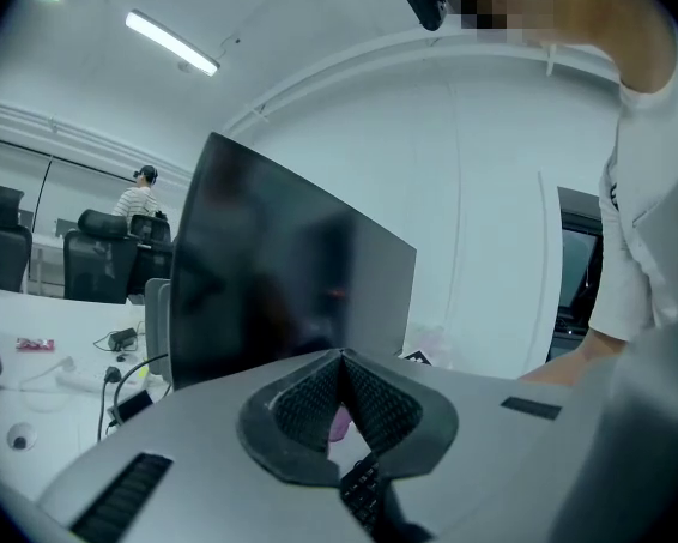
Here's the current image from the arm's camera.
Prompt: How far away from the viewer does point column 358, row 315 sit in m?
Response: 0.36m

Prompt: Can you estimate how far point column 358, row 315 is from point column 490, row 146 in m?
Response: 1.41m

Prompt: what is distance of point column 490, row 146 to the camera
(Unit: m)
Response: 0.83m

